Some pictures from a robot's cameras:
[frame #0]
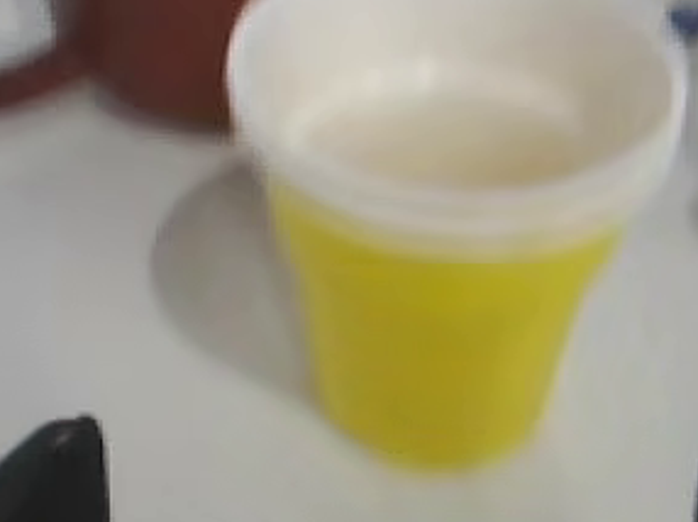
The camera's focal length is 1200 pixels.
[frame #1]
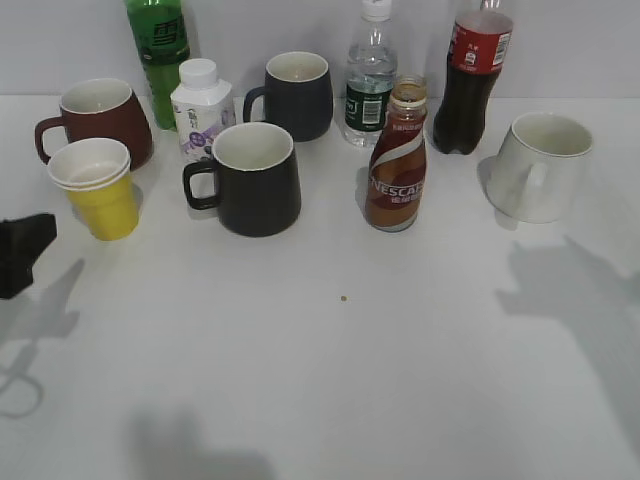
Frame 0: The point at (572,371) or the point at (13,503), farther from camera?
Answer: point at (572,371)
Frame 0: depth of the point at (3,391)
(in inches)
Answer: 10
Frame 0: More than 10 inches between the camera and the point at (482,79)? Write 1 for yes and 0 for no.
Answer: 0
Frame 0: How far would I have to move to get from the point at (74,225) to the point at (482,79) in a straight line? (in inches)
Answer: 4
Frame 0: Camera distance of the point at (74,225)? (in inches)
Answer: 11
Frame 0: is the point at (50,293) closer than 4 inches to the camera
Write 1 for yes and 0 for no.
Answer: 0
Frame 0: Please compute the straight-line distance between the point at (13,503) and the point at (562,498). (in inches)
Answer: 6
